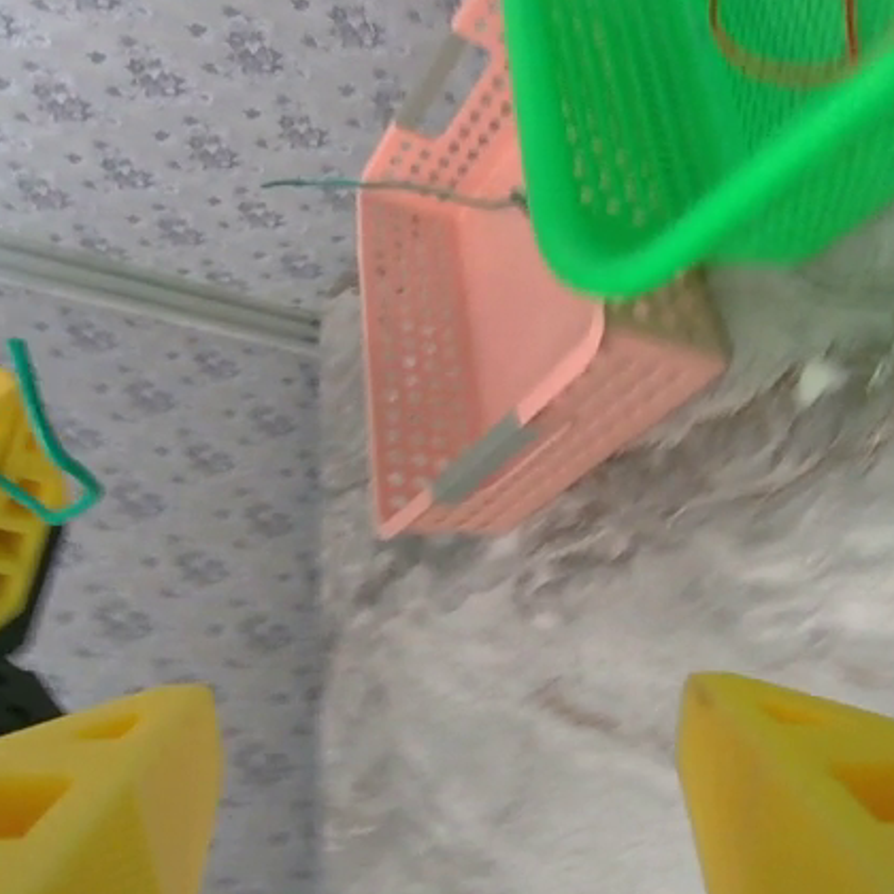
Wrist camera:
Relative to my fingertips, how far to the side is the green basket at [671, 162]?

10.7 cm right

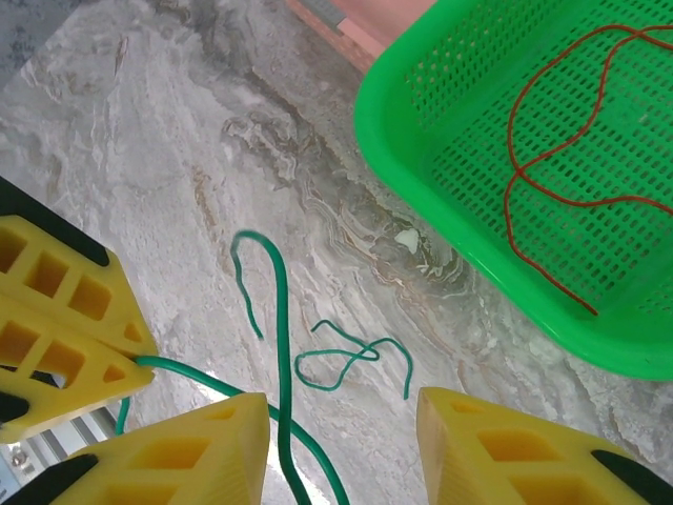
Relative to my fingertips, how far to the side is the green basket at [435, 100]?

7.9 cm right

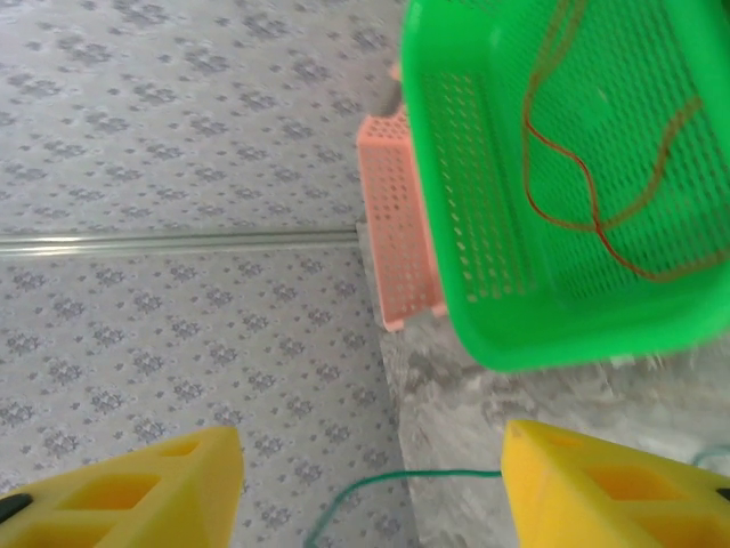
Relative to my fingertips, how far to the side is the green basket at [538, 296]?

15.8 cm right

